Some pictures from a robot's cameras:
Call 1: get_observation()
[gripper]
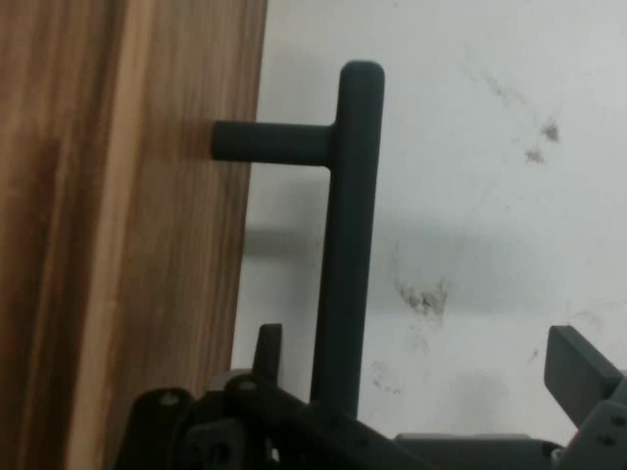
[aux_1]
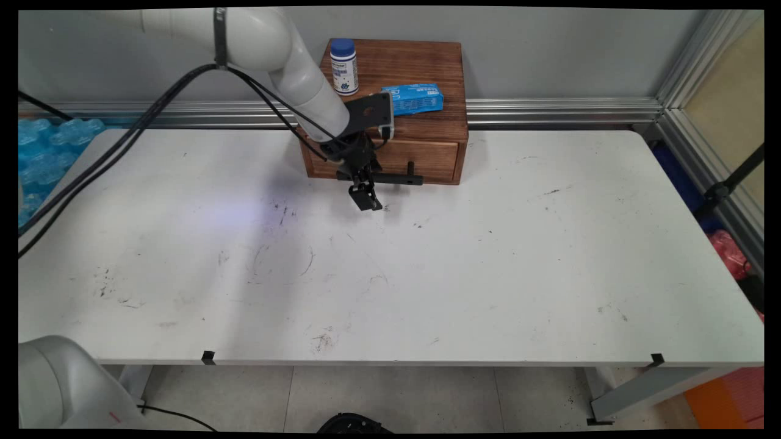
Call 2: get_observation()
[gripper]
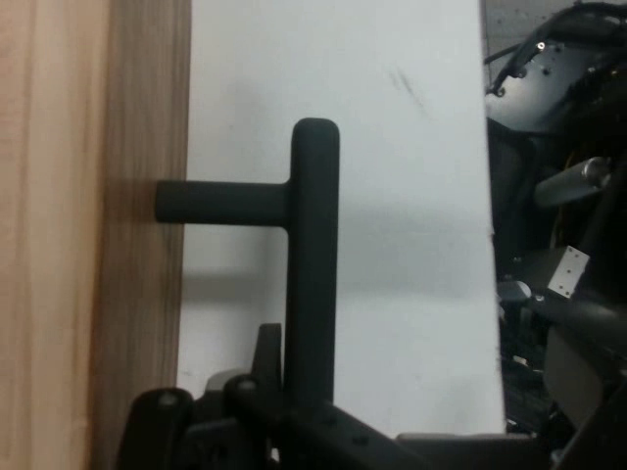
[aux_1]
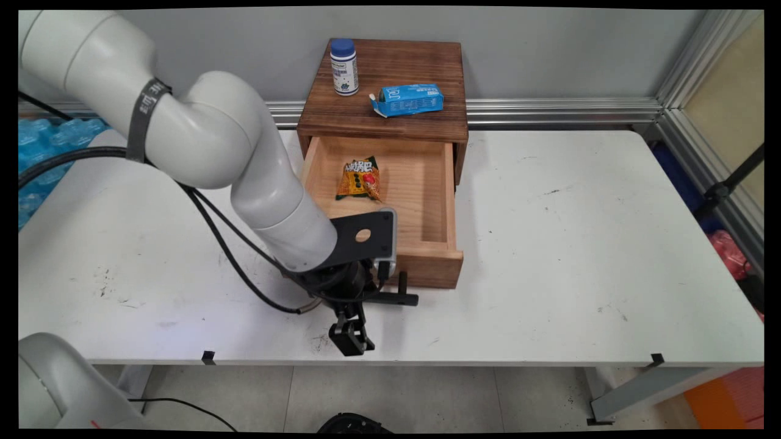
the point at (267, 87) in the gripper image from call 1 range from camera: 27cm.
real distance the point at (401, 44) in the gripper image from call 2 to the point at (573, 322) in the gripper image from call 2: 58cm.
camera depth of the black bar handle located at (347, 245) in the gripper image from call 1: 18cm.
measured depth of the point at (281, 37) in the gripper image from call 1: 27cm.
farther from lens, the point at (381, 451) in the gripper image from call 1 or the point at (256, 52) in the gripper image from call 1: The point at (256, 52) in the gripper image from call 1.
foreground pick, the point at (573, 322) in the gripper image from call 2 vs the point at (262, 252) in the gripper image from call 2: The point at (262, 252) in the gripper image from call 2.
